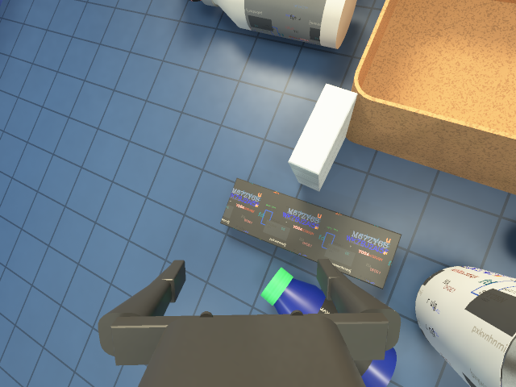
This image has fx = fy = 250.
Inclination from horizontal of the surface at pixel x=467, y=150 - 90 degrees
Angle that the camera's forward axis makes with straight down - 16 degrees
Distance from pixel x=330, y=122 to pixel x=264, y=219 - 106 millimeters
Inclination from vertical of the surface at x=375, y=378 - 88 degrees
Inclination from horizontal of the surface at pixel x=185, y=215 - 0 degrees
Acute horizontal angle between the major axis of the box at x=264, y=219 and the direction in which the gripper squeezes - 21 degrees
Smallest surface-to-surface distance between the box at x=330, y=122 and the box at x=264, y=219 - 14 millimeters
